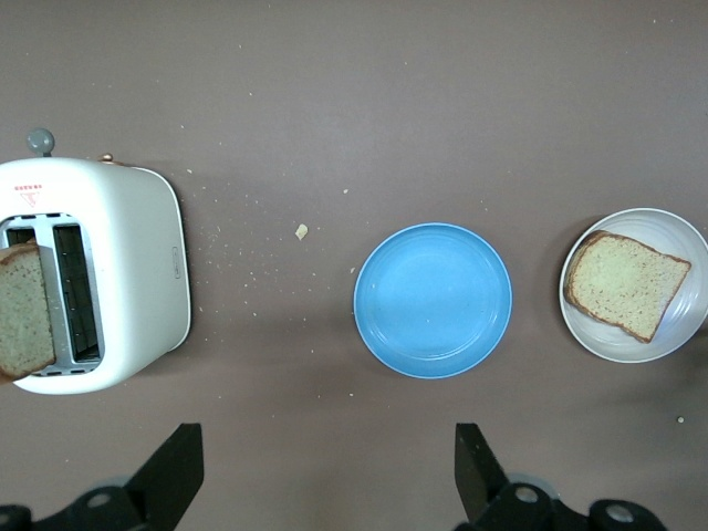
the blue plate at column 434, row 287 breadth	7.8 in.
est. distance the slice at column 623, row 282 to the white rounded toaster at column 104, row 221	23.0 in.
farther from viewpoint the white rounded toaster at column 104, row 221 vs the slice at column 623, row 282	The slice.
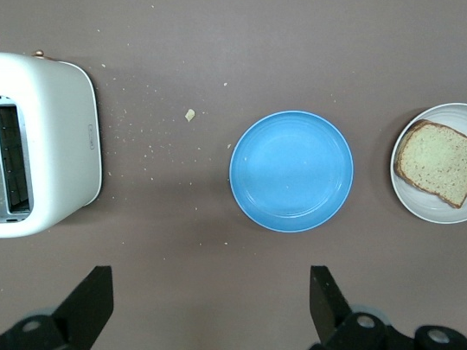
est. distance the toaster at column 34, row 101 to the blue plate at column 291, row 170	14.9 in.
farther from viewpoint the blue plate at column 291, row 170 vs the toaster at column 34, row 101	The blue plate.
